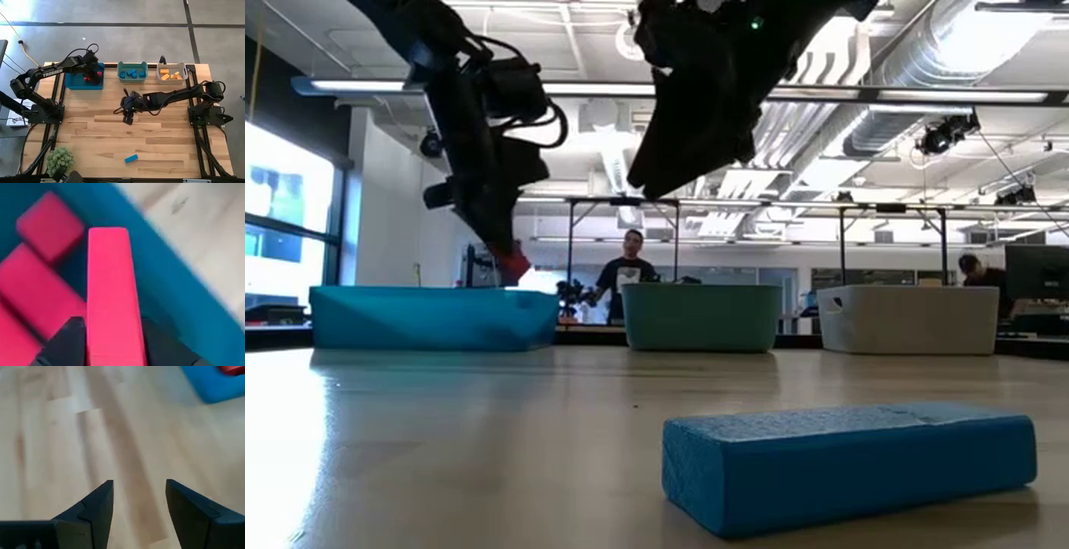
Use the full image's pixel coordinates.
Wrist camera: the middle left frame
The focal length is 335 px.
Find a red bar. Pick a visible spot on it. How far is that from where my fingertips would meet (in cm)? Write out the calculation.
Where the fingertips would meet: at (109, 335), depth ≈ 11.0 cm
Red bar: at (113, 310), depth ≈ 9.0 cm
Forward = object depth - fingertip depth = 9.0 - 11.0 = -2.0 cm
Right of the fingertips ≈ -0.1 cm
Down from the fingertips ≈ -1.0 cm
Straight-line distance = sqrt(forward^2 + right^2 + down^2) = sqrt((-2.0)^2 + (-0.1)^2 + (-1.0)^2) = 2.2 cm
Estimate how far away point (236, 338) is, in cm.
15.8
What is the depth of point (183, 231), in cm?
22.1
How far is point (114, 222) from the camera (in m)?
0.20
